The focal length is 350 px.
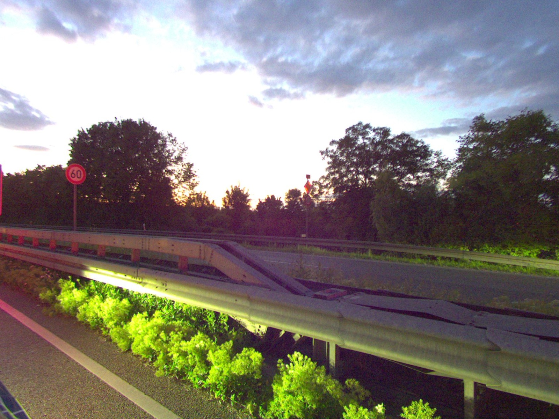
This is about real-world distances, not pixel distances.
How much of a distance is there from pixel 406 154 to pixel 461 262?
20.5 metres

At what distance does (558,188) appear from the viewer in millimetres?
14270

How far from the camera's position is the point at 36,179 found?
170 feet

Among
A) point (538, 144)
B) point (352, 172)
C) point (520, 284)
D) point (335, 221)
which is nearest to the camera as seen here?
point (520, 284)

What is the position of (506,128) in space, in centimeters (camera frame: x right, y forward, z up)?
(976, 1541, 341)

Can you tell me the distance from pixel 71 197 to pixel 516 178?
44.1 metres

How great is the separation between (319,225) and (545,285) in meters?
27.4

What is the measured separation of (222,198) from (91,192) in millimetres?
14507

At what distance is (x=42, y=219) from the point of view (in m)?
51.8

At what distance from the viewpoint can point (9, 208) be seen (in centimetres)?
6417

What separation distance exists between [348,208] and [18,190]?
2220 inches

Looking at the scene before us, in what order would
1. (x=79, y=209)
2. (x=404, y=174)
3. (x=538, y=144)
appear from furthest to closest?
(x=79, y=209) → (x=404, y=174) → (x=538, y=144)

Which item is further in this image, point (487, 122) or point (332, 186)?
point (332, 186)

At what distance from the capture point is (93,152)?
118 ft

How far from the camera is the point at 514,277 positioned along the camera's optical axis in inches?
421

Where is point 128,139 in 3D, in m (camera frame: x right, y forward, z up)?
(-14.63, 33.18, 6.61)

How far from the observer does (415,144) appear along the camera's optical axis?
3512 cm

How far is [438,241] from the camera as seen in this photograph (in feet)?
56.5

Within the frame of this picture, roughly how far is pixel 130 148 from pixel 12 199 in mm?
42289

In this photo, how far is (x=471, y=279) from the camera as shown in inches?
393

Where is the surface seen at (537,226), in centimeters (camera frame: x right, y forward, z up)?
(1080, 1505, -69)

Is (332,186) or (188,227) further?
(188,227)
